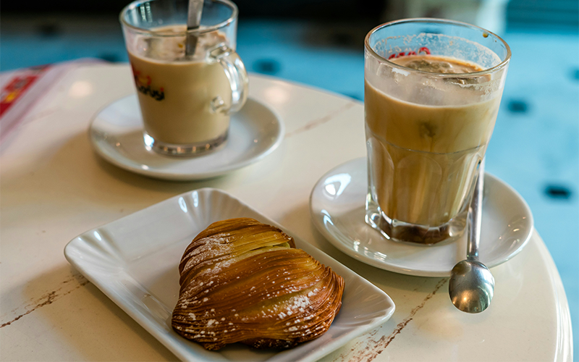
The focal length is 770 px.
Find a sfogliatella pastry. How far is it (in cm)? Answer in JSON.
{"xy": [253, 289], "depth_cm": 40.0}
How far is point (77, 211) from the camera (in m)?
0.521
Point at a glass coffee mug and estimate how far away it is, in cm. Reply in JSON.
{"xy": [427, 123], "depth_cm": 45.3}
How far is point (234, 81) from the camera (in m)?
0.578
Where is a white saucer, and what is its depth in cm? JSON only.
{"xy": [410, 258], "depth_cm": 46.6}
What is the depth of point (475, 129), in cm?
45.8
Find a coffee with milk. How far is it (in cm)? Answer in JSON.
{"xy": [181, 87], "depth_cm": 56.7}
